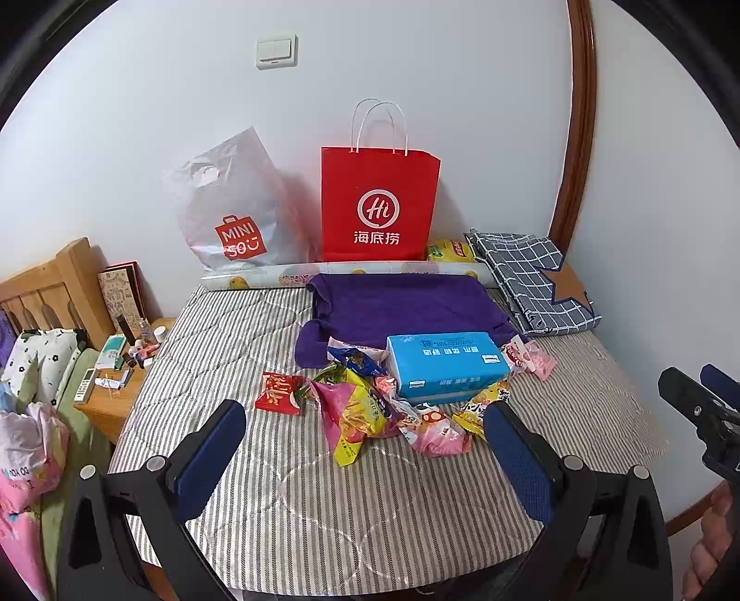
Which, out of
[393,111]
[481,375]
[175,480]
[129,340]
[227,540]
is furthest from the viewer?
[129,340]

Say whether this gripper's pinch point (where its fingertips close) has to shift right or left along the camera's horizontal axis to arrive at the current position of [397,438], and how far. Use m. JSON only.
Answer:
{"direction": "right", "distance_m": 0.038}

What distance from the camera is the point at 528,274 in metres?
0.585

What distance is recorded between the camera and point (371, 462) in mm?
288

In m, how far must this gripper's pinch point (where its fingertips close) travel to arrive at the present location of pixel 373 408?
0.160

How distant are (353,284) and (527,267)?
0.422 meters

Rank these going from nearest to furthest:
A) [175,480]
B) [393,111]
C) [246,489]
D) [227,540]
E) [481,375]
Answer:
[175,480]
[227,540]
[246,489]
[481,375]
[393,111]

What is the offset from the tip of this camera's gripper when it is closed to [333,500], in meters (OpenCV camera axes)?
(-0.033, 0.150, 0.118)

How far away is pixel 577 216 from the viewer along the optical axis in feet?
2.037

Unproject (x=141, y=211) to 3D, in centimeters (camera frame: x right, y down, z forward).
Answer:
(-59.8, -29.3, 54.2)

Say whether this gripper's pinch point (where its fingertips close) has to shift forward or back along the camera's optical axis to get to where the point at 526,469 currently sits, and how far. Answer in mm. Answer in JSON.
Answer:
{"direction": "back", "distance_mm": 61}

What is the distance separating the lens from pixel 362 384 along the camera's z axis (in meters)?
0.299

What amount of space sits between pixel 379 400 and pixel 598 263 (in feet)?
2.356

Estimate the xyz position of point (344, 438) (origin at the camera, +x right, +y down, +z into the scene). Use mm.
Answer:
(-22, 126, 285)

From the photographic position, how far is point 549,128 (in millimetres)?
519

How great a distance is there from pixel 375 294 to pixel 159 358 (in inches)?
16.51

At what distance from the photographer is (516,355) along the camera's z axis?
406 mm

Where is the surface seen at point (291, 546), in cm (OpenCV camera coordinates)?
(-7.1, 21.7, 20.2)

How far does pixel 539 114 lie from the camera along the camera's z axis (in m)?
0.495

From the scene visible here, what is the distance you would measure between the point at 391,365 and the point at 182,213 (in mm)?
493

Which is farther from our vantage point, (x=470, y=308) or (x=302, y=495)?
(x=470, y=308)

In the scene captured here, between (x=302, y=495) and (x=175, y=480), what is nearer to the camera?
(x=175, y=480)

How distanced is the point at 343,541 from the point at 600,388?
1.578ft

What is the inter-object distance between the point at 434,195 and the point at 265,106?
1.382 feet

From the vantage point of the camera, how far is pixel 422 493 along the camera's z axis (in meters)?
0.258

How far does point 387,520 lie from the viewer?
23.4 cm

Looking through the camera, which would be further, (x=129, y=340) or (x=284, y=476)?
(x=129, y=340)
